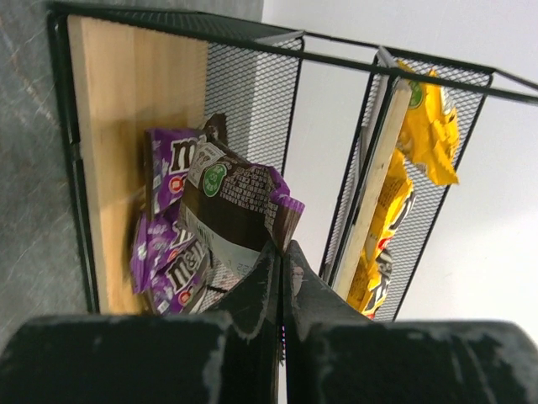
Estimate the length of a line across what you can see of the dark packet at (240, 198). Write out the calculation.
True size ≈ 4.8 cm
Edges: (214, 254), (258, 164)
Size in the image = √((258 − 214)² + (254 − 164)²) = 100 px
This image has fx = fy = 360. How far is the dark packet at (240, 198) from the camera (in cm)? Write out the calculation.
Depth = focal length × true size / size in the image = 360 × 4.8 / 100 = 17.3 cm
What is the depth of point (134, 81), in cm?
21.6
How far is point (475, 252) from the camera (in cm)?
63.0
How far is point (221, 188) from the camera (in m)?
0.167
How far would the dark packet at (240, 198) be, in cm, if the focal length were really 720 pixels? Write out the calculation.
Depth = focal length × true size / size in the image = 720 × 4.8 / 100 = 34.6 cm
